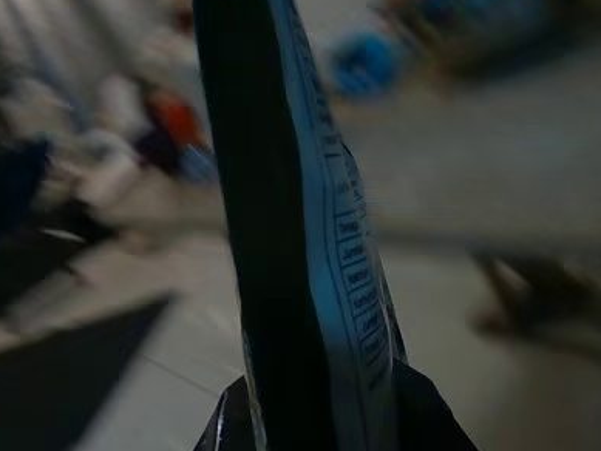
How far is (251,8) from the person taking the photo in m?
0.067

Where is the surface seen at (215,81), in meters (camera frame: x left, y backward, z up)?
(0.009, -0.067, 0.015)

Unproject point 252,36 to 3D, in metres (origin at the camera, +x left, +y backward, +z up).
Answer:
(0.005, -0.068, 0.020)

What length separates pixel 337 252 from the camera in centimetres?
6.7

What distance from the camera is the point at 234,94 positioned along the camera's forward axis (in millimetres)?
66

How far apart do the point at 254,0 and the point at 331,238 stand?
0.087 ft

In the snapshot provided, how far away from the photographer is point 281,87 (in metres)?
0.068

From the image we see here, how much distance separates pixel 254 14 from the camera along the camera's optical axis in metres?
0.068

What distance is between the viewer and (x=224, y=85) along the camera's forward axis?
0.066 metres

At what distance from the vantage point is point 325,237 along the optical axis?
66mm

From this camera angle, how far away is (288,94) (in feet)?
0.224

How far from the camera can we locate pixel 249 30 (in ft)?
0.222

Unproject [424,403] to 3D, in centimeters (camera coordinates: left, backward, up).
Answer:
(-1.6, -7.9, -2.3)
